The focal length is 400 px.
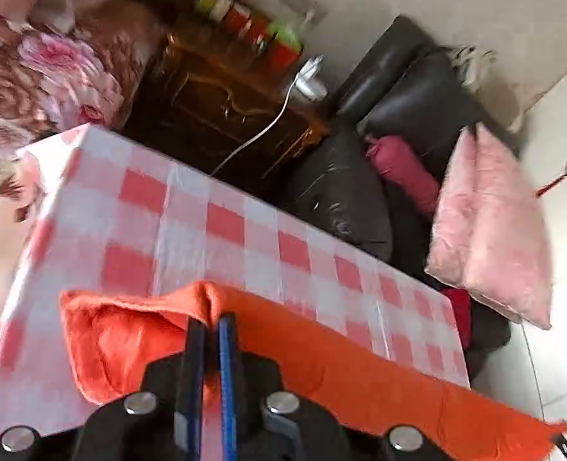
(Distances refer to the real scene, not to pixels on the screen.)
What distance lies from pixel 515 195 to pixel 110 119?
117.6cm

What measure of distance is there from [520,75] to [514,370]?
4.070 feet

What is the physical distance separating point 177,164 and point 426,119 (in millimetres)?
1028

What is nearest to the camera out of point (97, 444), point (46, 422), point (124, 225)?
point (97, 444)

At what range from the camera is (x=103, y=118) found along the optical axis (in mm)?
790

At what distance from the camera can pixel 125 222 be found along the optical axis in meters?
0.405

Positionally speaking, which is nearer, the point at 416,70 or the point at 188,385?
the point at 188,385

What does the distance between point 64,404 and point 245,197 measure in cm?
37.4

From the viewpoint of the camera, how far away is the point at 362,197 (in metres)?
1.055

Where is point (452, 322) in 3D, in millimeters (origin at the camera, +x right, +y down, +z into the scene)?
(379, 197, 805)

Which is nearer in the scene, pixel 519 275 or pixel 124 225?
pixel 124 225

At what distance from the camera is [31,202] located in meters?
0.556

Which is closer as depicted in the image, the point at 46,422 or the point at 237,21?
the point at 46,422

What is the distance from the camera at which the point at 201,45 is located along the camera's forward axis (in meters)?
1.023

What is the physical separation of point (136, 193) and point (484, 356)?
4.379ft

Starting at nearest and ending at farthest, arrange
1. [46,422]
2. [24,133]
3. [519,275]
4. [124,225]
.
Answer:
[46,422]
[124,225]
[24,133]
[519,275]

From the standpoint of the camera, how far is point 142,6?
117.7cm

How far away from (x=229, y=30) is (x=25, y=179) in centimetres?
87.6

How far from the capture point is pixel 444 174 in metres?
1.315

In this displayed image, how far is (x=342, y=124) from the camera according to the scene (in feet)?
4.249

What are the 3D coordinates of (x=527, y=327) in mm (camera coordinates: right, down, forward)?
(925, 350, 1243)

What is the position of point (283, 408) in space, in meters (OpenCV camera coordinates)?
(0.001, 0.037, 0.078)

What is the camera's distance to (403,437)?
7.2 centimetres
